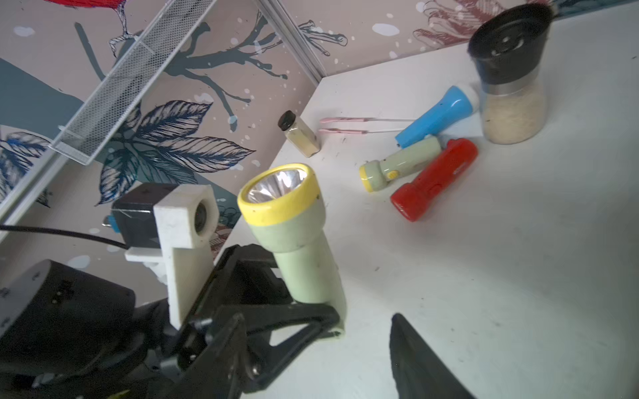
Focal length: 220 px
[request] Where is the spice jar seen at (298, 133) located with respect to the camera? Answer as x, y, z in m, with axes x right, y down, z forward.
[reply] (-0.042, -0.130, 0.494)
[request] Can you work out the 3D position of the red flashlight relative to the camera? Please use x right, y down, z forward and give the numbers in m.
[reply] (0.126, -0.002, 0.294)
